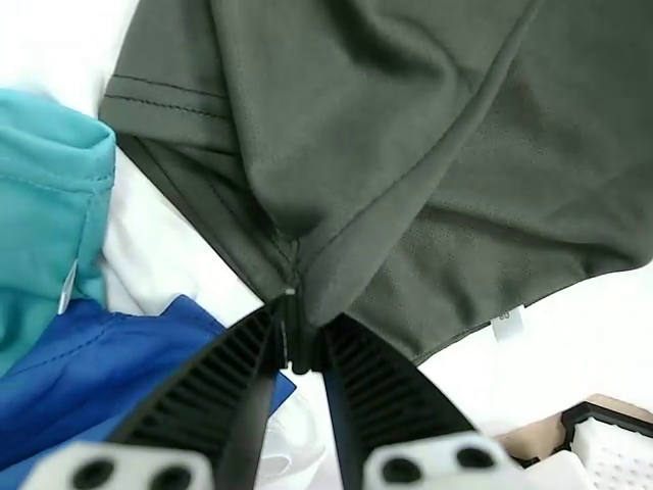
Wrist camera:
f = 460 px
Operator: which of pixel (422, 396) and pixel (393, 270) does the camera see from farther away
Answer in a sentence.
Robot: I'd go with pixel (393, 270).
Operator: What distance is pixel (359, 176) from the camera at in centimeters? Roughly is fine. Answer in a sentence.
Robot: Its depth is about 16cm.
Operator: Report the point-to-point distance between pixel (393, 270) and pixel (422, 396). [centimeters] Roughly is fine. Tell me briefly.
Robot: About 10cm apart.
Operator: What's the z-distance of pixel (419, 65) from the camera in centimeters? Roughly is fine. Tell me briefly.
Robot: Roughly 15cm.
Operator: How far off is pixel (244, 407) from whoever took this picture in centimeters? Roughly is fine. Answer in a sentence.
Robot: Pixel (244, 407) sits about 9cm away.
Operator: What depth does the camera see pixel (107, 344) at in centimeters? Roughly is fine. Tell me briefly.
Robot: Roughly 17cm from the viewpoint.
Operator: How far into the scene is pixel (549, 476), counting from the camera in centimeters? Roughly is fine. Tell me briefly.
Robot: 23cm, roughly.
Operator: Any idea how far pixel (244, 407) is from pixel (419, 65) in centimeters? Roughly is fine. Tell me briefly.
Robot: 12cm or so.
